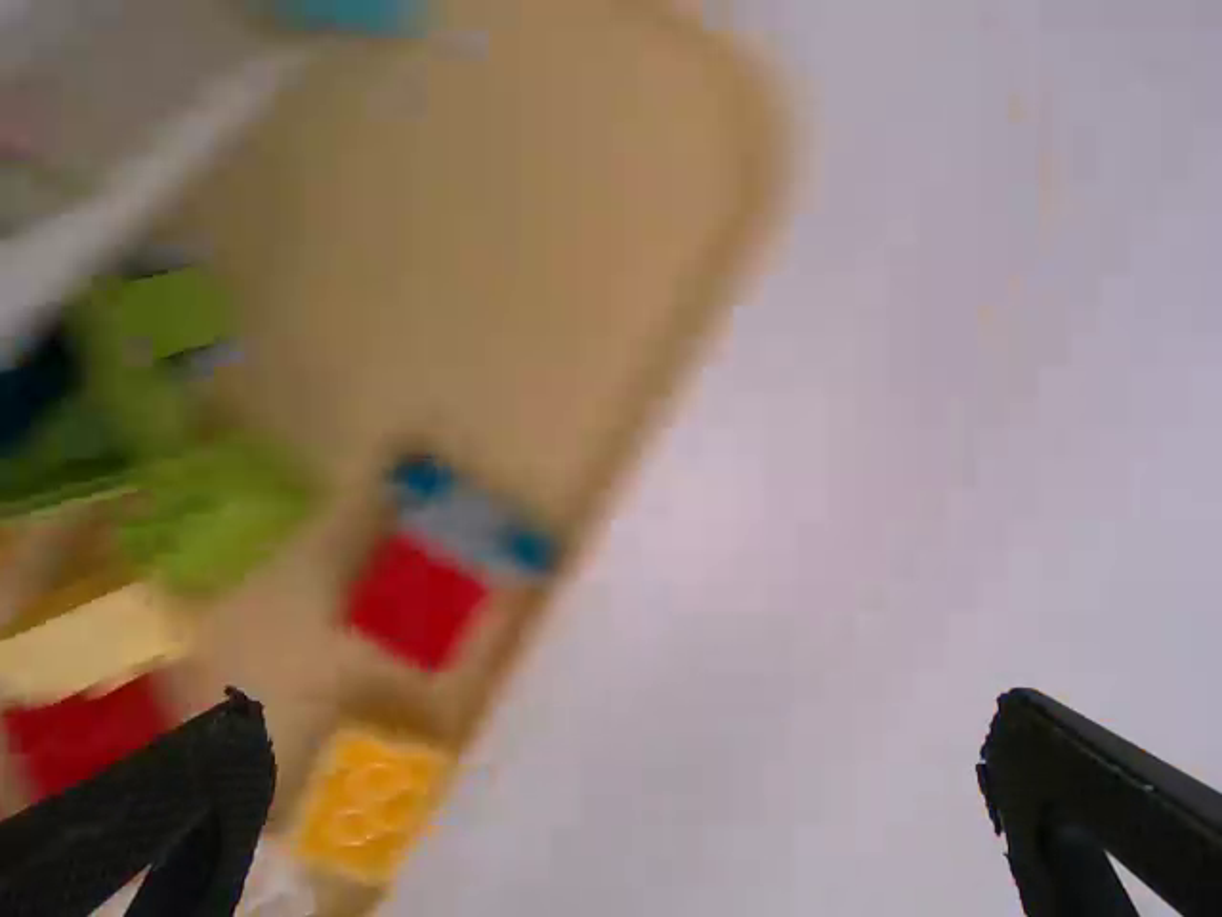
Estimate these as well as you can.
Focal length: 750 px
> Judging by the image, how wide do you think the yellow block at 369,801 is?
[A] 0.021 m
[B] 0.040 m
[B]
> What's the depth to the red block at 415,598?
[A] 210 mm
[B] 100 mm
[A]
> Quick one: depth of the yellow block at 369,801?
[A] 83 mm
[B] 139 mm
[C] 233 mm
[C]
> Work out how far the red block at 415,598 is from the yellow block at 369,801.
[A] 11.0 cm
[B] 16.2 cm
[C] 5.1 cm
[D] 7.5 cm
[D]
